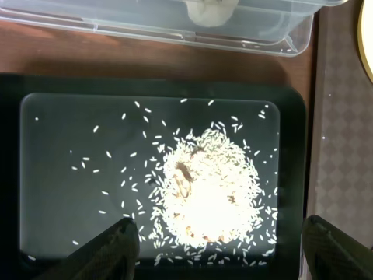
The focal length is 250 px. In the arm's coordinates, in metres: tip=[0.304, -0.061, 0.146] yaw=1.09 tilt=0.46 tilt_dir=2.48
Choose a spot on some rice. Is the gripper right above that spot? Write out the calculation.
Rice: at (201, 195)
Where the gripper would land: (202, 175)
Error right in the picture ≈ -0.001 m
Error up in the picture ≈ -0.020 m
Picture right, in the arm's axes = (cos(yaw), sin(yaw)) = (cos(1.09), sin(1.09)) = (0.462, 0.887)
Picture up, in the arm's axes = (-sin(yaw), cos(yaw)) = (-0.887, 0.462)
Move = error right × picture right + error up × picture up = -0.001 × (0.462, 0.887) + (-0.020) × (-0.887, 0.462) = (0.017, -0.010) m
New position = tip + move = (0.304, -0.061) + (0.017, -0.010) = (0.321, -0.071) m
Length of the move = √(0.017² + (-0.010)²) = 0.01972 m
Lined up (within 0.02 m)? 0.01972 < 0.02, so yes
